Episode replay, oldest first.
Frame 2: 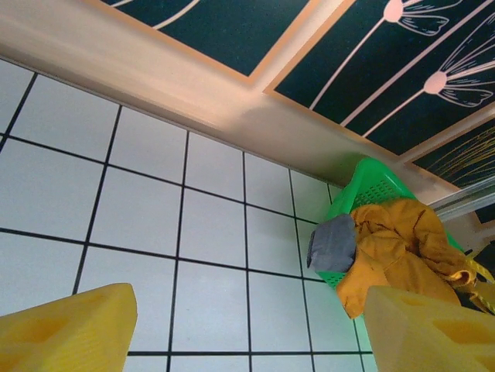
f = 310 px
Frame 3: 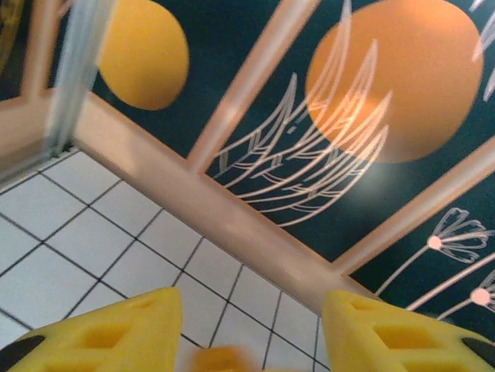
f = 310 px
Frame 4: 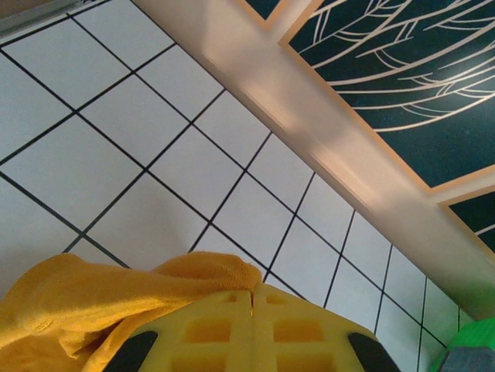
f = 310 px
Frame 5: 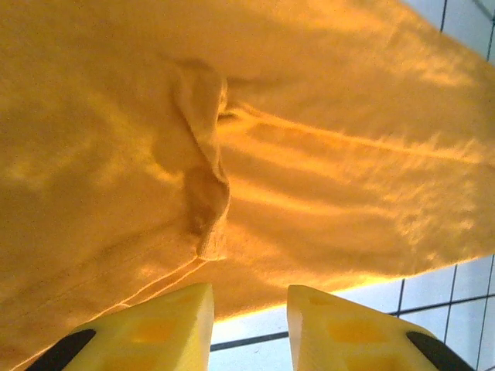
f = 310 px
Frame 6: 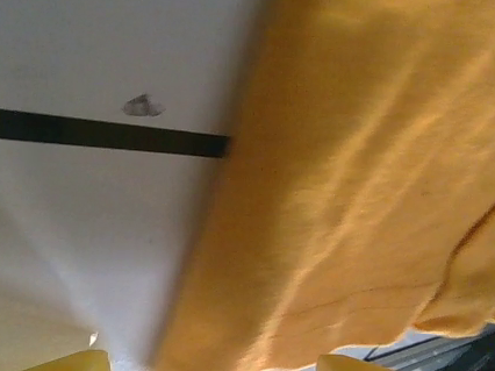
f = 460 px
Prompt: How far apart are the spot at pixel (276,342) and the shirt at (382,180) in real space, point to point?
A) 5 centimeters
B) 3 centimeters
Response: A

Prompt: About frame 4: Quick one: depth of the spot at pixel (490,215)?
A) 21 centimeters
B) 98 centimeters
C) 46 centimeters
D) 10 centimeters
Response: C

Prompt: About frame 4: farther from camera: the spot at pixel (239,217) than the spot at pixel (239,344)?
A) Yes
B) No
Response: A

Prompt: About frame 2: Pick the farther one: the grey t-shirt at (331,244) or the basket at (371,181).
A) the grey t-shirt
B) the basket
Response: B

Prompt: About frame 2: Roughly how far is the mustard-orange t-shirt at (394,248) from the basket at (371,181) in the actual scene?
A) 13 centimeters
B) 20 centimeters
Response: A

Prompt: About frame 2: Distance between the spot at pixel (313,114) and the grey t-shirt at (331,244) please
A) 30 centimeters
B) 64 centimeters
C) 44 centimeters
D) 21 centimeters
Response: D

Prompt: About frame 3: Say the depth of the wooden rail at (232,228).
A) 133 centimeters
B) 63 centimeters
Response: B

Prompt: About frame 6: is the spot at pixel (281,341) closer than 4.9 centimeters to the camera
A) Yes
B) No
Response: B

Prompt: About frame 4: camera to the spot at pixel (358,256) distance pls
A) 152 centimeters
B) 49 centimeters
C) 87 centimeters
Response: B

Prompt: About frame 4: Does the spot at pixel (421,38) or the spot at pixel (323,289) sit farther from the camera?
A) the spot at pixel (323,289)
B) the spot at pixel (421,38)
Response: A

